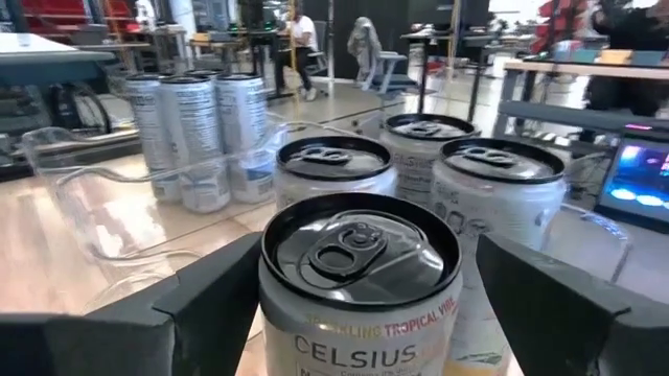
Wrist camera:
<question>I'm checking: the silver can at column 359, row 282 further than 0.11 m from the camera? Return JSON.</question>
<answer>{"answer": false}</answer>
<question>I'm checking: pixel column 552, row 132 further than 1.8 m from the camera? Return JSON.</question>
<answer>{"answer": true}</answer>
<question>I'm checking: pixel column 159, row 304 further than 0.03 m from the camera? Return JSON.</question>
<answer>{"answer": true}</answer>
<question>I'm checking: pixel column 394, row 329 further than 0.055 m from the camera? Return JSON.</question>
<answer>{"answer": true}</answer>
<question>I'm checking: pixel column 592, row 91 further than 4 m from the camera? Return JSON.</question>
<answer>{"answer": false}</answer>
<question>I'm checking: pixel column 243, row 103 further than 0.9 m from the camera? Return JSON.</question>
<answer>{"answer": false}</answer>
